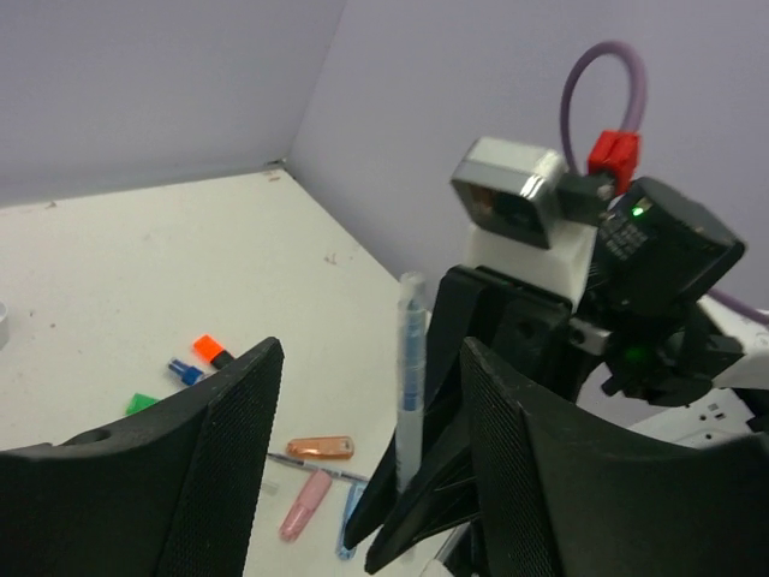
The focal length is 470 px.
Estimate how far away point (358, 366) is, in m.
0.710
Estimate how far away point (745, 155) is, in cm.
58.5
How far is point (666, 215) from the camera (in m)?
0.221
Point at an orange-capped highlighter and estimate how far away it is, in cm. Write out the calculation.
Pixel: (314, 447)
Edges: (286, 447), (353, 447)
Span in the image = 353 − 286 = 67 px
Real span ≈ 8.4 cm
Distance from the camera = focal length × real span / span in the image = 470 × 8.4 / 67 = 58.9 cm
